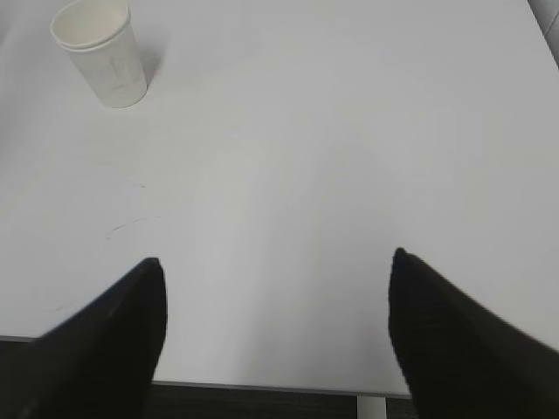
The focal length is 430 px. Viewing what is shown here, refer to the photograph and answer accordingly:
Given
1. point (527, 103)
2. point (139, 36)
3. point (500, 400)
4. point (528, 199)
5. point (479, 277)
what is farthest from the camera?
point (139, 36)

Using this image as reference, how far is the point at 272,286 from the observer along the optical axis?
1.144ft

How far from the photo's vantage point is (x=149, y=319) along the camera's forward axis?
10.5cm

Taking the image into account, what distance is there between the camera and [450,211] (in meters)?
0.39

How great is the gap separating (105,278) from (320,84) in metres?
0.30

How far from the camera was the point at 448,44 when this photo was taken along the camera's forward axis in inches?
20.22

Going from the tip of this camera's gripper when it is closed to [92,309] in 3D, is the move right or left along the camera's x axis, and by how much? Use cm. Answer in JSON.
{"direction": "left", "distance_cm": 3.8}

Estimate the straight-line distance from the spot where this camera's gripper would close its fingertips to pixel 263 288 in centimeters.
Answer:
23.3

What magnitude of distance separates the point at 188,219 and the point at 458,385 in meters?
0.33

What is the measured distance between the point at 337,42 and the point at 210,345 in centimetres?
37.5

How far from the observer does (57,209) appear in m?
0.39

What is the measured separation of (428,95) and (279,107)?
0.16 metres

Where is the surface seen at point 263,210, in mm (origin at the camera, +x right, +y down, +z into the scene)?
(-17, 16, 389)

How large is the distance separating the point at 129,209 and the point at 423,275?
1.094 ft

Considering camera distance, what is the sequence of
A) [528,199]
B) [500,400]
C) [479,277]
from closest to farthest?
[500,400] < [479,277] < [528,199]

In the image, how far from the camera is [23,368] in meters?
0.07

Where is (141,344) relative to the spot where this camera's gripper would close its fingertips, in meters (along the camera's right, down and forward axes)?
(-0.031, 0.010, -0.021)

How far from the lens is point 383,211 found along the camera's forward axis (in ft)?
1.27

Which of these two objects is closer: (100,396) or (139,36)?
(100,396)

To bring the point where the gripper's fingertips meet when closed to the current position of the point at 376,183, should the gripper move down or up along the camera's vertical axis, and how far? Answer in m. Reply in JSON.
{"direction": "up", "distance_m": 0.035}

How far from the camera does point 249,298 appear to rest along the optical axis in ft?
1.13

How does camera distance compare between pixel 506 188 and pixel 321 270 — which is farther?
pixel 506 188

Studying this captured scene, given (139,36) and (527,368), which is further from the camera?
(139,36)

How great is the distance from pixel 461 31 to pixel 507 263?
1.009ft

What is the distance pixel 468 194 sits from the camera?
1.300ft

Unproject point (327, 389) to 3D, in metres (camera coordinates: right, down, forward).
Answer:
(0.032, 0.140, 0.307)

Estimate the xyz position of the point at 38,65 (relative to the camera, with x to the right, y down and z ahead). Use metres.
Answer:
(-0.279, -0.147, 0.498)
